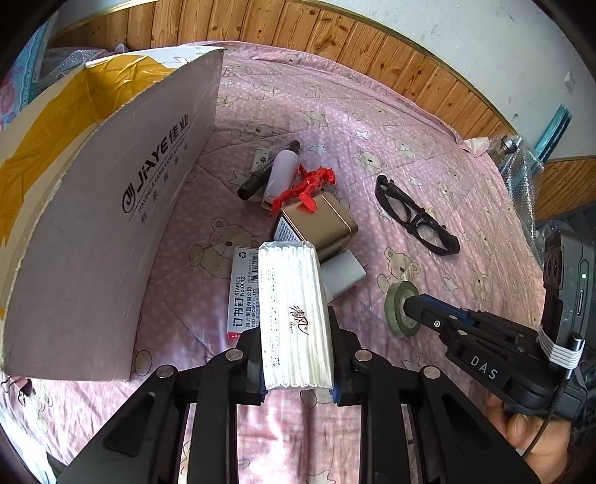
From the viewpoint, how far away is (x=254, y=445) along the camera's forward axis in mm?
116

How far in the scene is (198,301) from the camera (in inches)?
6.37

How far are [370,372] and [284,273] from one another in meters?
0.047

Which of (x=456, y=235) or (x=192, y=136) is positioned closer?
(x=192, y=136)

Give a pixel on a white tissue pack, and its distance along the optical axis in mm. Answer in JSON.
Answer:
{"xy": [294, 317], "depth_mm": 76}

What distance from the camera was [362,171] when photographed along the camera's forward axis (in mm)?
303

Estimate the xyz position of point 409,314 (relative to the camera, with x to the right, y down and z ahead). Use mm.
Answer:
(92, 51, 168)

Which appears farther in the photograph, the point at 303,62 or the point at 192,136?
the point at 303,62

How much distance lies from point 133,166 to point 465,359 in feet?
0.735

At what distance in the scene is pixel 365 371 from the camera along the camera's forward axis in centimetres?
7.1

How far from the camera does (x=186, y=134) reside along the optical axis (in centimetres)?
17.0

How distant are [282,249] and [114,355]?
12.7 cm

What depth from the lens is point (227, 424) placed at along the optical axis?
0.155 ft

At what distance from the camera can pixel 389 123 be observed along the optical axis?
0.445 meters

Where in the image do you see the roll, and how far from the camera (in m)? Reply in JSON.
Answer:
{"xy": [395, 309], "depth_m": 0.161}

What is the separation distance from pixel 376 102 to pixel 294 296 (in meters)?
0.641

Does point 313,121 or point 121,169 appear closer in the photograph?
point 121,169

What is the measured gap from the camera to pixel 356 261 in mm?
199

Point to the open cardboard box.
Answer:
(93, 223)

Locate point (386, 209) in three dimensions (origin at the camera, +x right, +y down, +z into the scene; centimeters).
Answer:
(11.1, -5.3, 26.8)
